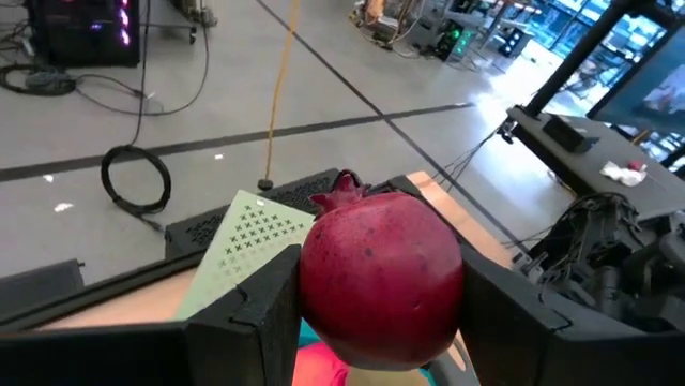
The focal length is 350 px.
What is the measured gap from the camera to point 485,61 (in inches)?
201.56

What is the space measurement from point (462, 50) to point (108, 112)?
4086mm

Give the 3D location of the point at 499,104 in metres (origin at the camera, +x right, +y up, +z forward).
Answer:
(1.908, 1.140, 4.267)

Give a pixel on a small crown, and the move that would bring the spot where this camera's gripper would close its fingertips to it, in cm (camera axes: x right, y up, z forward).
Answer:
[341, 192], offset (-1.1, 2.0, 0.5)

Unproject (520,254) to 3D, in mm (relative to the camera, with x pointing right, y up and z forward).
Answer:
(392, -129, 769)

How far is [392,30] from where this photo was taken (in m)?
4.281

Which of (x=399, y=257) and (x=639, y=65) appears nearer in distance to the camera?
(x=399, y=257)

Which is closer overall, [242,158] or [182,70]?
[242,158]

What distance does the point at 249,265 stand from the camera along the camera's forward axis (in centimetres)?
35.2

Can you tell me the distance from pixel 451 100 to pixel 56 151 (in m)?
3.467

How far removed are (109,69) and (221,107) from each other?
2.527ft

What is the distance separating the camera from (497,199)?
2708 mm

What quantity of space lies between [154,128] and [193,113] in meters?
0.289

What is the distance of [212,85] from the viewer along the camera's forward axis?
253.2cm

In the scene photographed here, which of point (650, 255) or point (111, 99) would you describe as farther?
point (111, 99)

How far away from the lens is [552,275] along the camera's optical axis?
578 millimetres

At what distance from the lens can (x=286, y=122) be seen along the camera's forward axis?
2.532 meters

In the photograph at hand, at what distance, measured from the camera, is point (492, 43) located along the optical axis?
485.7 centimetres
